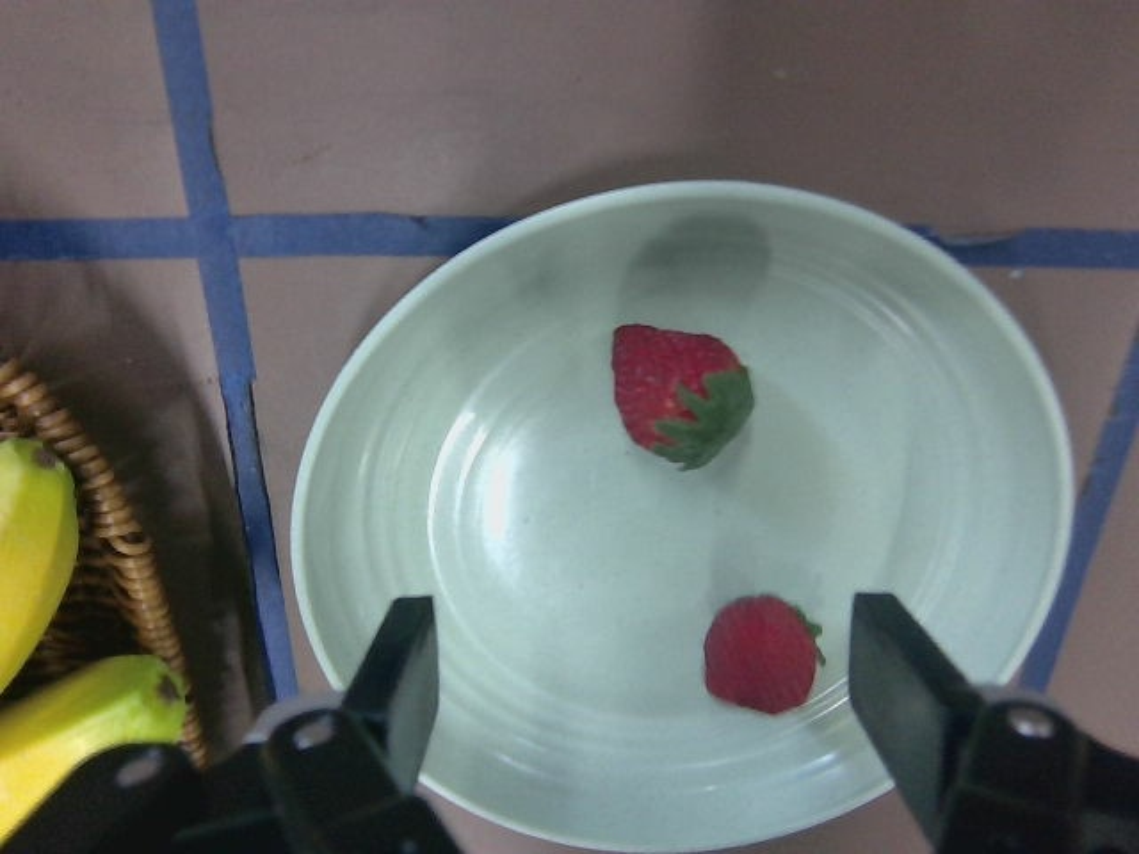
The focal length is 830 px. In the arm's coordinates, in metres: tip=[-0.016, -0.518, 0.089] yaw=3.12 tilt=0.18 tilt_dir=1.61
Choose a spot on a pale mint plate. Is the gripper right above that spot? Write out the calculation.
Pale mint plate: at (472, 470)
Where the gripper would land: (629, 474)
Offset right in the image ≈ -0.041 m
Offset up in the image ≈ 0.003 m
Image right, in the arm's axes = (cos(yaw), sin(yaw)) = (cos(3.12), sin(3.12)) = (-1.000, 0.022)
Image up, in the arm's axes = (-sin(yaw), cos(yaw)) = (-0.022, -1.000)
Move = offset right × image right + offset up × image up = -0.041 × (-1.000, 0.022) + 0.003 × (-0.022, -1.000) = (0.041, -0.004) m
New position = tip + move = (-0.016, -0.518) + (0.041, -0.004) = (0.025, -0.522) m
Length of the move = √(0.041² + (-0.004)²) = 0.041 m
Lined up (within 0.02 m)? 0.041 ≥ 0.02, so no
